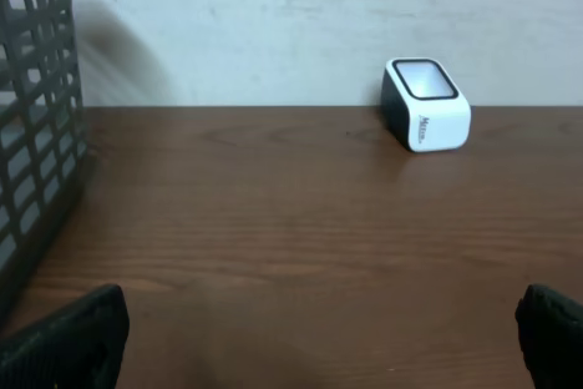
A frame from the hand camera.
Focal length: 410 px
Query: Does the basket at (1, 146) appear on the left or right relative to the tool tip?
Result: Left.
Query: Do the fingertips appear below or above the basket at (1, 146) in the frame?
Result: Below.
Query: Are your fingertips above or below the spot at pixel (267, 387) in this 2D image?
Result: Above.
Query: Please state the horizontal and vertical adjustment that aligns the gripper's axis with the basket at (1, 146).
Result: Left 20.3 cm / down 2.9 cm.
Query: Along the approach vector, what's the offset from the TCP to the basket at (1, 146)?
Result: 16.4 cm.
